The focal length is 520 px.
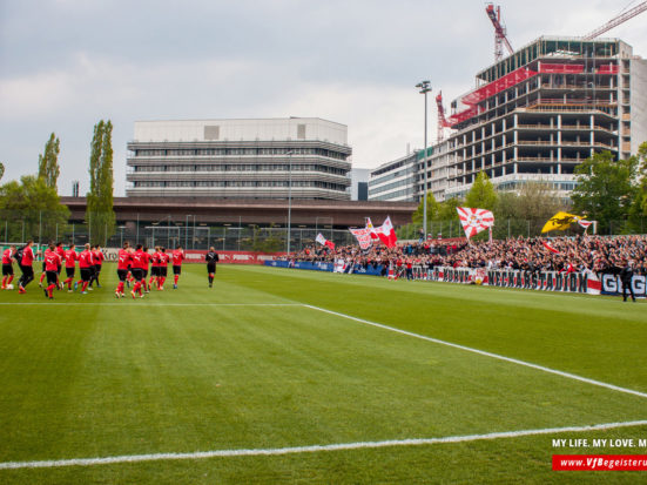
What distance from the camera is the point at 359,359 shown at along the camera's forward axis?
853cm

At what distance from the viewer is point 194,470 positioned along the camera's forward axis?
4.18 metres

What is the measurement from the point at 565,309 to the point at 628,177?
6548cm

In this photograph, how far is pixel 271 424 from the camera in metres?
5.25

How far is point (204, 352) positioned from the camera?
29.4 ft

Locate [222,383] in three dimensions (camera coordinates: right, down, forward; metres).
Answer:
(-1.33, 1.86, 6.88)

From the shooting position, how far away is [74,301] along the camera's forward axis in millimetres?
17722

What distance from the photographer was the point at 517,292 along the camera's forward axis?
1026 inches

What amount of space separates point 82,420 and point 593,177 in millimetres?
78825

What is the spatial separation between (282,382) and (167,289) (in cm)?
1855

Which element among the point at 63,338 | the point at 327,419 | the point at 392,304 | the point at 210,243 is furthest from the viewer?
the point at 210,243

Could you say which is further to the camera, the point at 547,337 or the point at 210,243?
the point at 210,243

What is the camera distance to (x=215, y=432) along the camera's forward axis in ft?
16.4

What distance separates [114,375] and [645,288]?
25.1 meters

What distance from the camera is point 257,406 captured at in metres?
5.82

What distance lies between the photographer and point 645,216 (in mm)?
52535

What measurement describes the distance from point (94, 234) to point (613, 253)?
68029 mm

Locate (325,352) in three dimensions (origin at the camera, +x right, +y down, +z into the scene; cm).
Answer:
(4, 194, 911)

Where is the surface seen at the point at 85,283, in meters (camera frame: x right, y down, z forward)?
(-9.64, 1.67, 21.25)

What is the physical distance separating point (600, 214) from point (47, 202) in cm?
7756

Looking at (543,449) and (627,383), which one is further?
(627,383)

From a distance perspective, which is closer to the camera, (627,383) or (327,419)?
(327,419)

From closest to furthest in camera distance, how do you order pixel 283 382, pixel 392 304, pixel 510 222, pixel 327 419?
1. pixel 327 419
2. pixel 283 382
3. pixel 392 304
4. pixel 510 222
